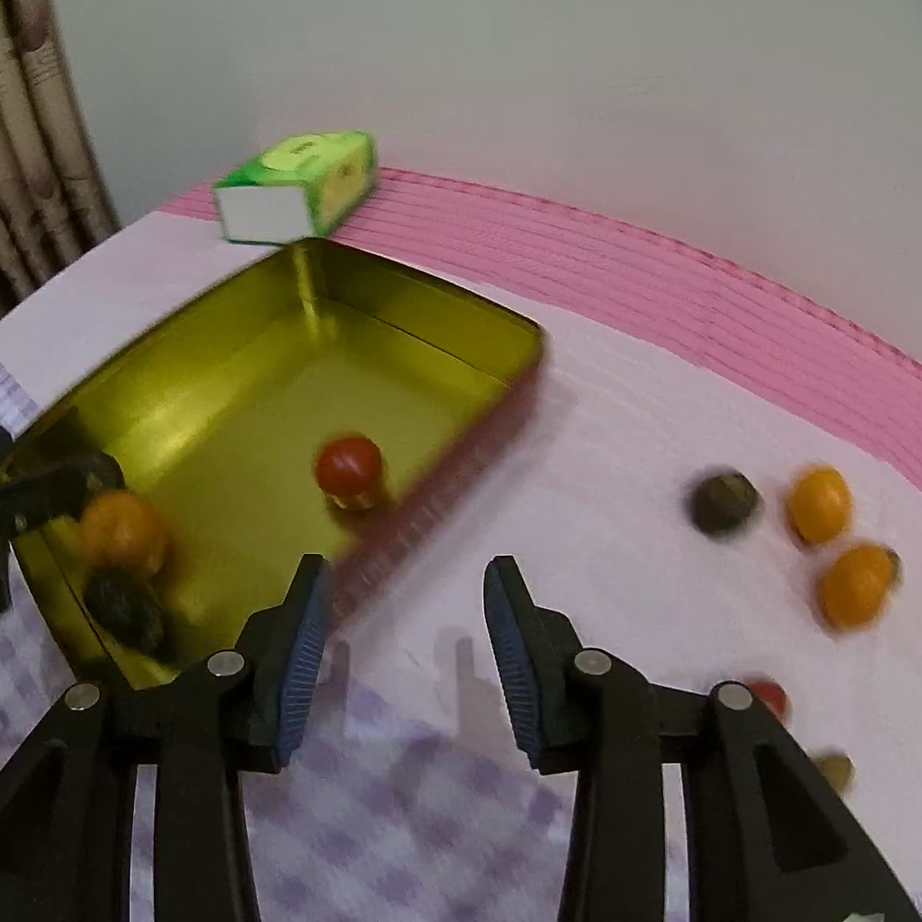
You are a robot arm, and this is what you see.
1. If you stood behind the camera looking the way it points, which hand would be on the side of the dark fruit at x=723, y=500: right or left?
right
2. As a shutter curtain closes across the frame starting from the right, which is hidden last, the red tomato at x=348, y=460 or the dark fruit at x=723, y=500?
the red tomato
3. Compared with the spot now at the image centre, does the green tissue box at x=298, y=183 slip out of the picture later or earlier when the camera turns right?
earlier
